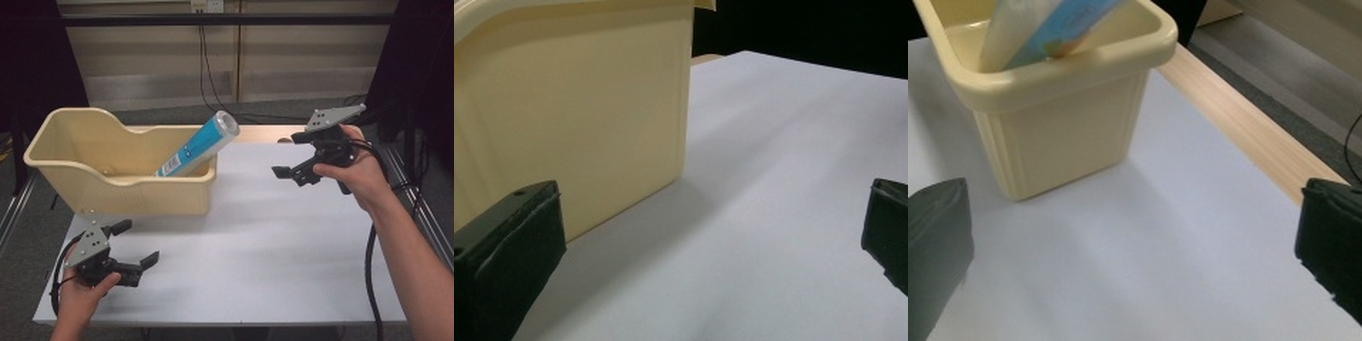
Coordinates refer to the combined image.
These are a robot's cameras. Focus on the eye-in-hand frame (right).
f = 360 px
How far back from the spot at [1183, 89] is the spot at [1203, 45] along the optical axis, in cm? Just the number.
128.7

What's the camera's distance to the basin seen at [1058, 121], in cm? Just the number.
26.4

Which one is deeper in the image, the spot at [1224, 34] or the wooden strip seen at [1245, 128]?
spot at [1224, 34]

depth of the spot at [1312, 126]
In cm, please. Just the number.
150.4

